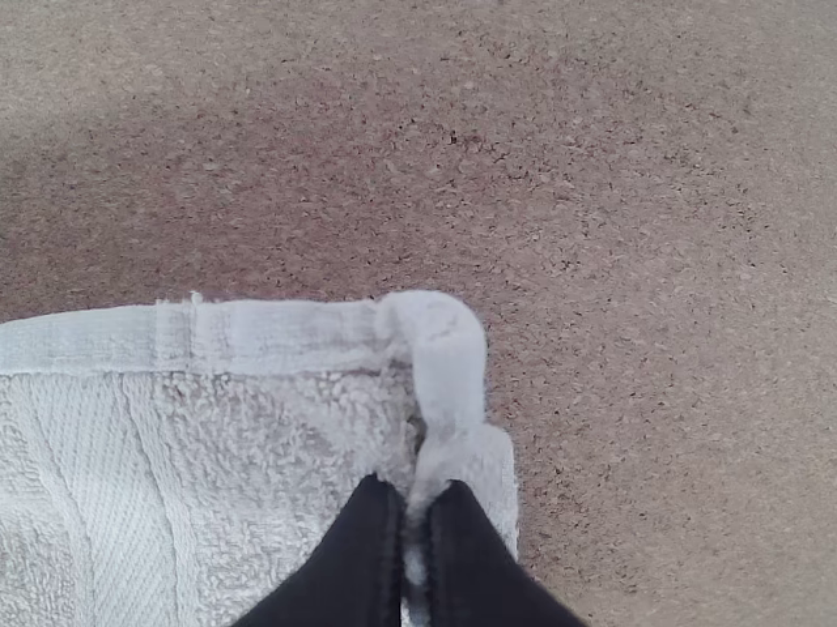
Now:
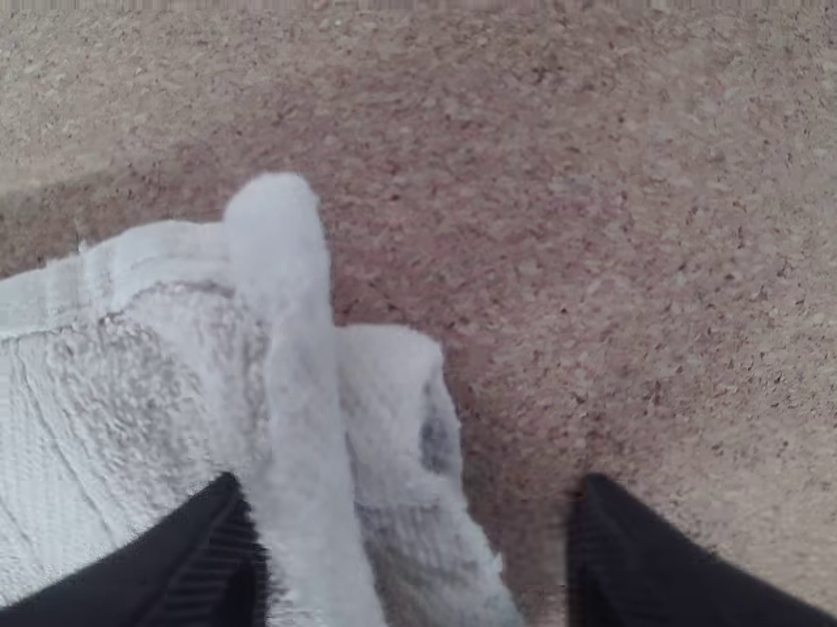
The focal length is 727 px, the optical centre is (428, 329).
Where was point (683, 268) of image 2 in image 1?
[632, 394]
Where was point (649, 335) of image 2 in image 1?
[606, 434]
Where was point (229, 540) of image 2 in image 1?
on the gripper
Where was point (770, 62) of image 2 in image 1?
[706, 269]
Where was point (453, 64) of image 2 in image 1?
[515, 247]
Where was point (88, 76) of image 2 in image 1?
[259, 187]
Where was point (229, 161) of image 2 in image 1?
[359, 278]
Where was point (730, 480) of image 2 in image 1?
[648, 538]
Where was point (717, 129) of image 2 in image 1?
[665, 310]
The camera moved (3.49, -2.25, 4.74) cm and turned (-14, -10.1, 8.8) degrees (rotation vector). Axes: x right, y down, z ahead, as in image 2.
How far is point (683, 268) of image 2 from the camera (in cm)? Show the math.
Same point in image 1: (632, 394)
Lens distortion: too large to triangulate
Depth ≈ 9.3 cm
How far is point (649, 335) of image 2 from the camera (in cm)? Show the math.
Same point in image 1: (606, 434)
Lens distortion: too large to triangulate
Depth ≈ 9.6 cm
